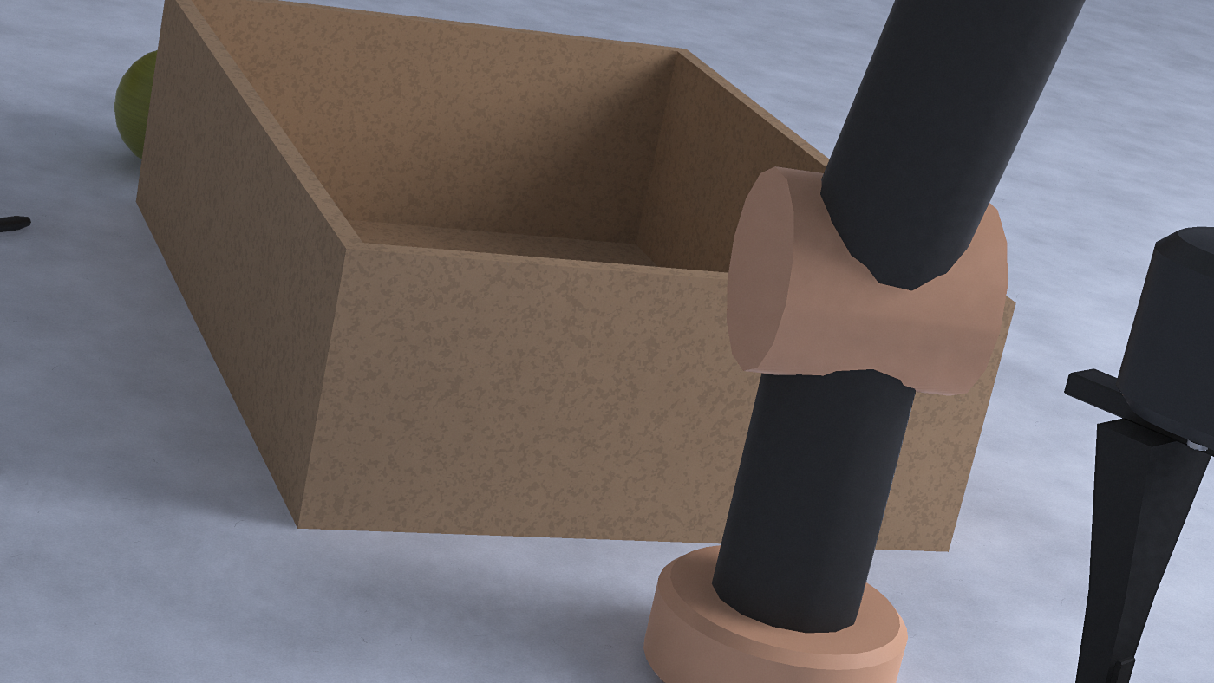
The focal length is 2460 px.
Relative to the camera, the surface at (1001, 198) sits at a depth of 173 cm.
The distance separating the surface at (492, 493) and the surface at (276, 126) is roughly 20 cm.
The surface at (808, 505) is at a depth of 89 cm.
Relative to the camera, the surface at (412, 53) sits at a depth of 135 cm.
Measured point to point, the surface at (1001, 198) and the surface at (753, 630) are 88 cm apart.
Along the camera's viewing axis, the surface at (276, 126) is 109 cm out.
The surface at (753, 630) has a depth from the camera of 90 cm.
